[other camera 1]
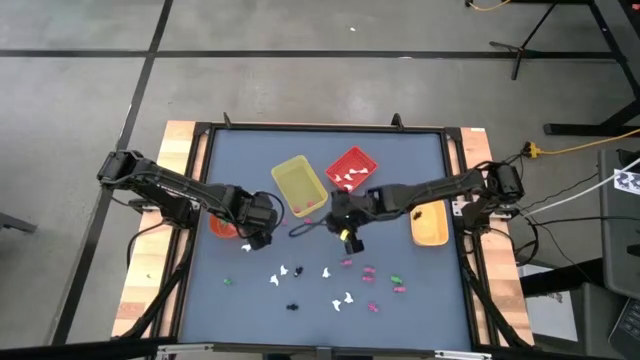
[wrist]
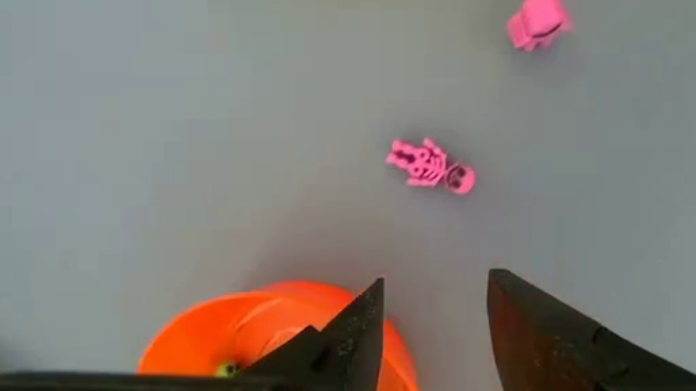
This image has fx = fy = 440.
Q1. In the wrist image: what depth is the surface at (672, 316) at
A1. 16.6 centimeters

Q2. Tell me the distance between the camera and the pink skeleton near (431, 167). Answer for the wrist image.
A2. 17.0 centimeters

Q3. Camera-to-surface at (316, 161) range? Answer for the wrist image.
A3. 18.9 centimeters

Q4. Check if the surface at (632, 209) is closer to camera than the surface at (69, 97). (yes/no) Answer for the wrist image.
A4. yes

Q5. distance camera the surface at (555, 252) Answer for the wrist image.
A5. 17.3 centimeters

